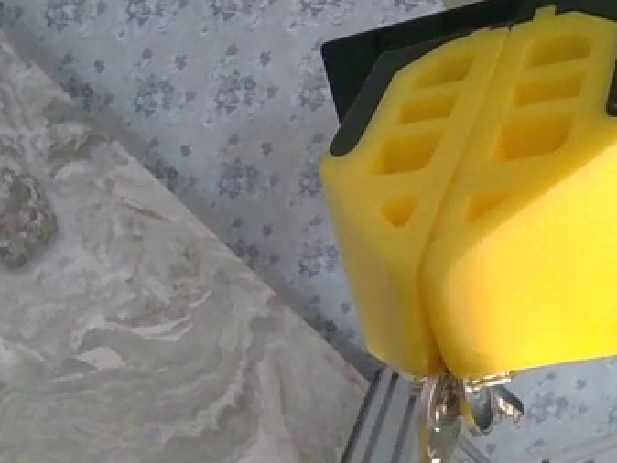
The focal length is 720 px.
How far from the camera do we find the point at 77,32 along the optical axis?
72.7 centimetres

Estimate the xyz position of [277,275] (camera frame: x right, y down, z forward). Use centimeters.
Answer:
(-3.1, 4.6, 74.1)

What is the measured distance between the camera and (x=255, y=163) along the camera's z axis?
713 mm

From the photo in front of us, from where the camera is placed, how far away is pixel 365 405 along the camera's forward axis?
2.313 feet

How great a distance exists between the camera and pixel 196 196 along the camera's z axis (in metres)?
0.742

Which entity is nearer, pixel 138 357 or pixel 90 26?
pixel 138 357

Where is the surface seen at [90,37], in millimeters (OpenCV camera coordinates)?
(-205, -183, 725)

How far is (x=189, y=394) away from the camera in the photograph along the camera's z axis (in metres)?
0.548

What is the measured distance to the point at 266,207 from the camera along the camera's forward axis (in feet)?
2.373

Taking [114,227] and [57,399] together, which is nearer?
[57,399]

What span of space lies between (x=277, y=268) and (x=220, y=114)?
160 millimetres

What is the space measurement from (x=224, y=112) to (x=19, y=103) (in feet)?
0.576

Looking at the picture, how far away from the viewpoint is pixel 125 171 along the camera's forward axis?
2.258 feet

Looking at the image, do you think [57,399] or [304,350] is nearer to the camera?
[57,399]

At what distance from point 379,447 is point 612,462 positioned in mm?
308

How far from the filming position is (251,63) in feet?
2.250

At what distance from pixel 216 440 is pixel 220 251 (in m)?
0.222
